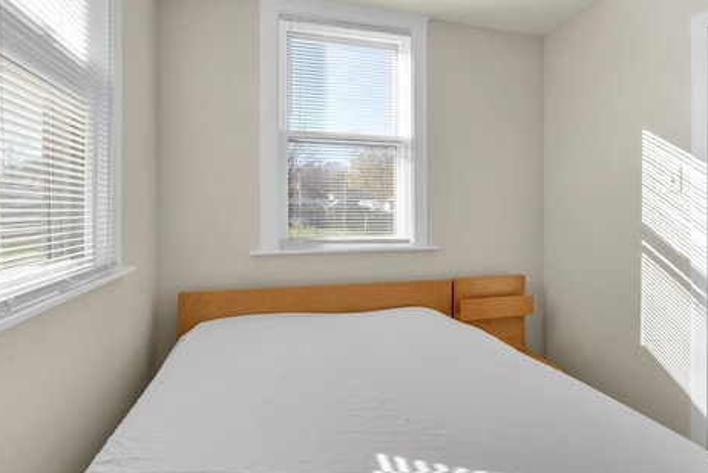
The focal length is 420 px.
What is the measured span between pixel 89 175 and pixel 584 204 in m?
2.54

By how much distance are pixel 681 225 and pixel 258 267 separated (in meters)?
2.23

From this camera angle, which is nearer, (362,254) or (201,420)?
(201,420)

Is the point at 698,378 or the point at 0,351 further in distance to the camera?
the point at 698,378

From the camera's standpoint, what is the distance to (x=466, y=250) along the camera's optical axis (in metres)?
2.76

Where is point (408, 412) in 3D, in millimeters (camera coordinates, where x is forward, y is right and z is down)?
(1230, 165, 508)

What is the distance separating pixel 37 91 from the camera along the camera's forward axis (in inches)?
46.2

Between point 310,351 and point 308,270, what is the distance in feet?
2.76

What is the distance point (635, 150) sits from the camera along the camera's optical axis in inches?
83.7

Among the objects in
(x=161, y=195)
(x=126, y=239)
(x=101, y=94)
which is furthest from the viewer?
(x=161, y=195)

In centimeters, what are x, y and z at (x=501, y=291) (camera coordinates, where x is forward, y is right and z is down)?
(272, 100, 36)

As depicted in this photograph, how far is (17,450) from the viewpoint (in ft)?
3.76

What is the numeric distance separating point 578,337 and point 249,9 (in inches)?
111

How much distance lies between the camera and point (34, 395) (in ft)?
3.98

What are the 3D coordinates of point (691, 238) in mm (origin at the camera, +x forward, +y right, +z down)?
(1826, 1602, 7)

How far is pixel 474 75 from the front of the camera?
2.70 metres

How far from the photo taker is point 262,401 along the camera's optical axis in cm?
133

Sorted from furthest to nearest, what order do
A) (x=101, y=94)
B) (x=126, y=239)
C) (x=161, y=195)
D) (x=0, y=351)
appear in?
(x=161, y=195)
(x=126, y=239)
(x=101, y=94)
(x=0, y=351)

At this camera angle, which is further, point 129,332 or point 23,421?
point 129,332

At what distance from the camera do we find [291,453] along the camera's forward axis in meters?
1.05

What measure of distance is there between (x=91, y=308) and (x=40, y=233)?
43 centimetres

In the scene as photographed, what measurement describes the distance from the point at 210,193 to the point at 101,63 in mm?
943

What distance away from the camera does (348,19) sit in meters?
2.47
